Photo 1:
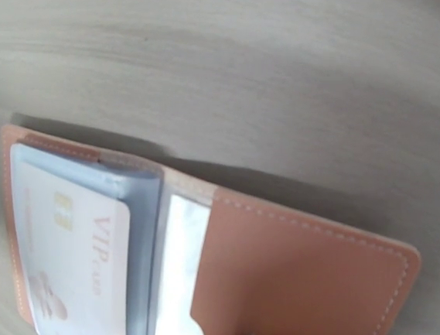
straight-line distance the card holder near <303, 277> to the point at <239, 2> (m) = 0.076
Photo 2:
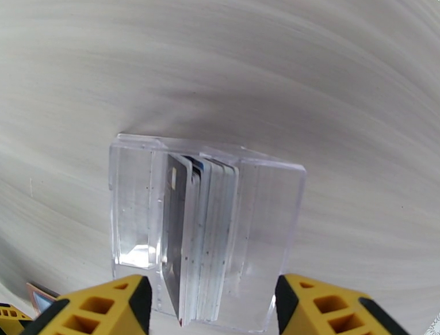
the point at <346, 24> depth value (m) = 0.150
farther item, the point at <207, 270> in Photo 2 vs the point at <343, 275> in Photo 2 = point at <343, 275> in Photo 2
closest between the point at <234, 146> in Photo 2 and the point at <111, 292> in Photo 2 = point at <111, 292> in Photo 2
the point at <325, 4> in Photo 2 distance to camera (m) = 0.147
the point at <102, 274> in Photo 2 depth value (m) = 0.181
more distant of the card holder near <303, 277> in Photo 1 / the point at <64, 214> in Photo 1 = point at <64, 214> in Photo 1
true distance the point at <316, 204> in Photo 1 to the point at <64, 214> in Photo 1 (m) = 0.080
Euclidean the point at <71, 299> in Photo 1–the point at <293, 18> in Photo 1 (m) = 0.120
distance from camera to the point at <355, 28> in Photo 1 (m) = 0.074
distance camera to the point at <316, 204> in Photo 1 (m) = 0.086
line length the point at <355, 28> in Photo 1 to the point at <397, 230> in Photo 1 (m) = 0.056
